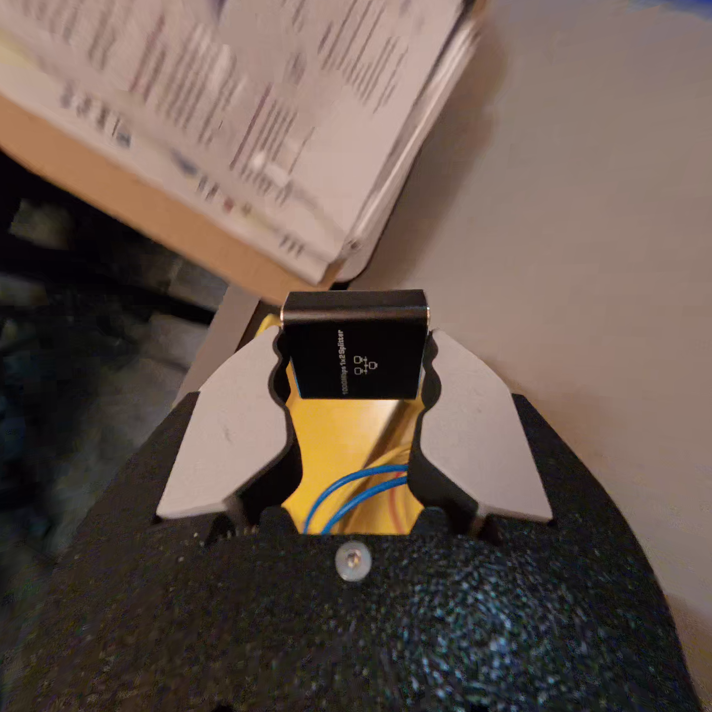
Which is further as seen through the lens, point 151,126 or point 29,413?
point 29,413

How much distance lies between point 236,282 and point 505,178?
0.994ft

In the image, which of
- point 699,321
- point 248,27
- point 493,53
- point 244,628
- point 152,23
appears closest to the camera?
point 244,628

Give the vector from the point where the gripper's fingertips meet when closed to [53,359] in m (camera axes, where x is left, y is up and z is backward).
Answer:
(1.767, -0.029, -1.605)

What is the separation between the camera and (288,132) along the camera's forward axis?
0.698ft

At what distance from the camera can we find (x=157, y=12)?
159 mm

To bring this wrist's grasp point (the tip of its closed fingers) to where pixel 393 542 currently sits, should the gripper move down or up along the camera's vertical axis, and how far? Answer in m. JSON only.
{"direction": "down", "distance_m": 0.043}

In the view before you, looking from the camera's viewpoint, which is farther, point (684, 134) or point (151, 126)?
point (684, 134)

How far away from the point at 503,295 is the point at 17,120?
364 mm

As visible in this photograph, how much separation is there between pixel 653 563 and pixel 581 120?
1.363 ft

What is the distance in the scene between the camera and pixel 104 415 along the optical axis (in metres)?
1.552

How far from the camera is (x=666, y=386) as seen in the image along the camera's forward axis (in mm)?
257

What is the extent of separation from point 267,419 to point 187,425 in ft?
0.068

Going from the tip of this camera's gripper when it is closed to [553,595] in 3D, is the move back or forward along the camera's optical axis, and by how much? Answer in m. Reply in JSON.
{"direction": "back", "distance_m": 0.098}

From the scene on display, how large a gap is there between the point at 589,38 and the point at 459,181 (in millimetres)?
185

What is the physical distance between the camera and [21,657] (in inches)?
61.65

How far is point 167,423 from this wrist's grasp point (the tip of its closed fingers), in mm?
86

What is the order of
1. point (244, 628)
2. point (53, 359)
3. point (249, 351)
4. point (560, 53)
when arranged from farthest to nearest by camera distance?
1. point (53, 359)
2. point (560, 53)
3. point (249, 351)
4. point (244, 628)

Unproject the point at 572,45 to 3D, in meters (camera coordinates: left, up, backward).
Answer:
(-0.229, 0.329, -0.317)

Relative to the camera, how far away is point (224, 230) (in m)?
0.215

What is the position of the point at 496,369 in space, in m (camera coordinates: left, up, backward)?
(-0.143, -0.014, -0.304)

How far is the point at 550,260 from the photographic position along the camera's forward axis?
0.299m

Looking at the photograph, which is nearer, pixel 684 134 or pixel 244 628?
pixel 244 628

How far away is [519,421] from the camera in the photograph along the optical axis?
0.080 m

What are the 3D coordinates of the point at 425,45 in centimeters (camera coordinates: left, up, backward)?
(-5.5, 24.5, -23.6)

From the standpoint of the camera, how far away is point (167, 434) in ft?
0.249

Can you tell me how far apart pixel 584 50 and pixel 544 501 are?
1.557 feet
